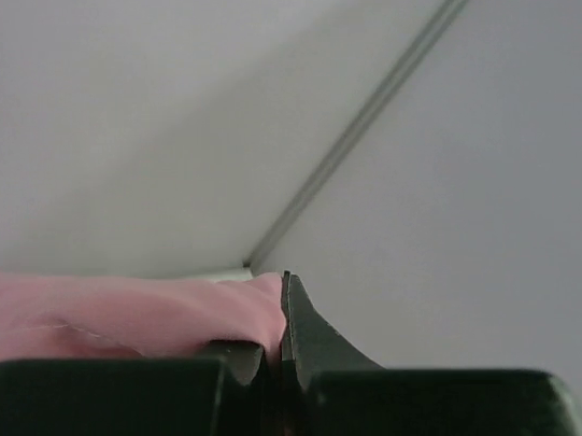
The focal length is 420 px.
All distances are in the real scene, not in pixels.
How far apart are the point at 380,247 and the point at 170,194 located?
1.306ft

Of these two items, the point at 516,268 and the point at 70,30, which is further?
the point at 516,268

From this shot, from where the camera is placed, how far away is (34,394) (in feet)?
0.11

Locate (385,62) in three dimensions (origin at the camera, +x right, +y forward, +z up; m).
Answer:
(0.165, 0.744, 0.269)

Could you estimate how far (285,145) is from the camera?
2.516 ft

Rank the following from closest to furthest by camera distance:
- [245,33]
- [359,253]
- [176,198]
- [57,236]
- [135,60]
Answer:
[135,60] < [245,33] < [57,236] < [176,198] < [359,253]

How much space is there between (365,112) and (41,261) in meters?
0.61

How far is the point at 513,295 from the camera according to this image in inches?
25.81

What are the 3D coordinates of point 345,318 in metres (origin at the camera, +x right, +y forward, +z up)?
(0.113, 0.863, -0.206)

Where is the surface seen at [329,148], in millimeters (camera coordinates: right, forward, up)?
(77, 852, 140)

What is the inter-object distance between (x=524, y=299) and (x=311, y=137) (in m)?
0.45

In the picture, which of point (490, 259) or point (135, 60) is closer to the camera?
point (135, 60)

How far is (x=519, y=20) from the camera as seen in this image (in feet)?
2.12

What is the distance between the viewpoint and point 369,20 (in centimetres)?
64.6

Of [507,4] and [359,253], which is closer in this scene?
[507,4]

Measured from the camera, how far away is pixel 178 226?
77.3 cm

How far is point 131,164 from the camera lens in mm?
603

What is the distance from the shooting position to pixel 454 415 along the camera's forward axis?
0.03 meters

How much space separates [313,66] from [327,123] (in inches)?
5.72

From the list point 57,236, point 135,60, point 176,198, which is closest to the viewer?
point 135,60

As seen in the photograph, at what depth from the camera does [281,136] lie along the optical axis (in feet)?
2.43

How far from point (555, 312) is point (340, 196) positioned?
16.72 inches

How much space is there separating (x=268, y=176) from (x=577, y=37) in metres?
0.52
